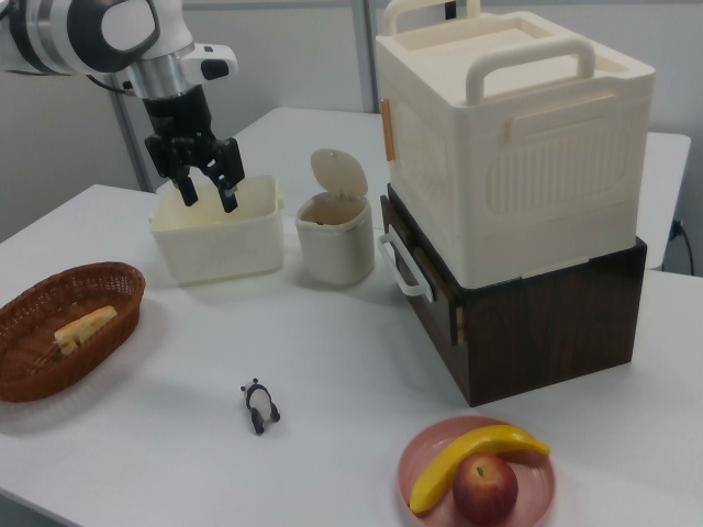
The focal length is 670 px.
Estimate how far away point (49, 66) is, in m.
0.712
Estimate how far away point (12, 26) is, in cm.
69.7
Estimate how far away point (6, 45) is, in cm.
71.1
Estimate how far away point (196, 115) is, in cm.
82.5
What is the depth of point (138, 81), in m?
0.786
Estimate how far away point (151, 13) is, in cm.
71.8
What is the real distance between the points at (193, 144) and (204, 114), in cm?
4.2
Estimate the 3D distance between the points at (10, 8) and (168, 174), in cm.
28.5
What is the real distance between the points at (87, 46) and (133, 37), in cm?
5.1
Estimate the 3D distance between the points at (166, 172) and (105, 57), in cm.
24.6
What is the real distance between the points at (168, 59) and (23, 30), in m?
0.151
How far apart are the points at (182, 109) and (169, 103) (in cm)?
1.7
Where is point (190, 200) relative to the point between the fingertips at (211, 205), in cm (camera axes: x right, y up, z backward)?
-3.2, 0.9, -1.3
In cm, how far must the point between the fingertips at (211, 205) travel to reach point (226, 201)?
4.7
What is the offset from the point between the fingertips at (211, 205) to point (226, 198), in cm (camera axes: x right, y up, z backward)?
2.9, 0.7, 3.8
